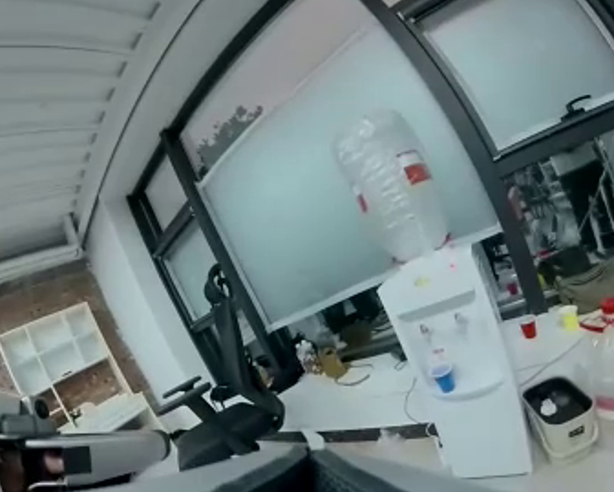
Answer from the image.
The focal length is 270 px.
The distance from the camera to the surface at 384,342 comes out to 5.0ft.
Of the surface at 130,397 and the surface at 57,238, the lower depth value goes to the surface at 130,397.
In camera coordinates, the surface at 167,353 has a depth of 7.4ft.
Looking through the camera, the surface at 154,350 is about 7.9ft away.
